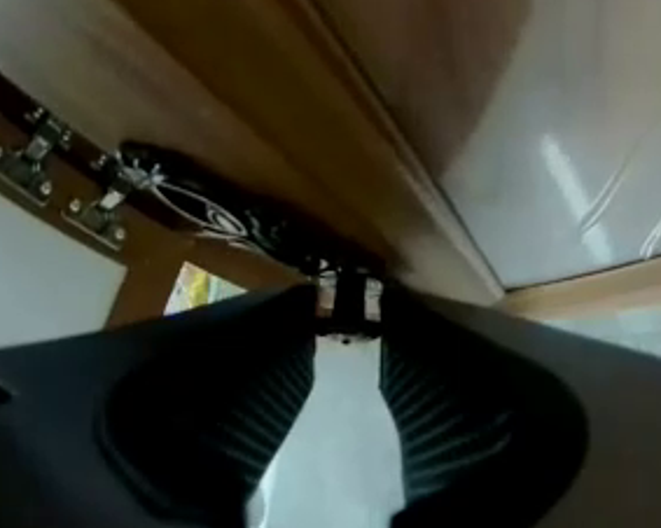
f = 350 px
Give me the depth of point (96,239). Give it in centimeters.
Estimated at 28.9 cm.
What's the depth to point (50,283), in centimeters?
Roughly 26.3 cm from the viewpoint.
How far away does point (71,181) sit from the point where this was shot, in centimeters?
The depth is 26.0 cm.
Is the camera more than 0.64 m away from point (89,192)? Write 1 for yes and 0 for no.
0
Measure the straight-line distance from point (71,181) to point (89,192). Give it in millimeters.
Around 19 mm.
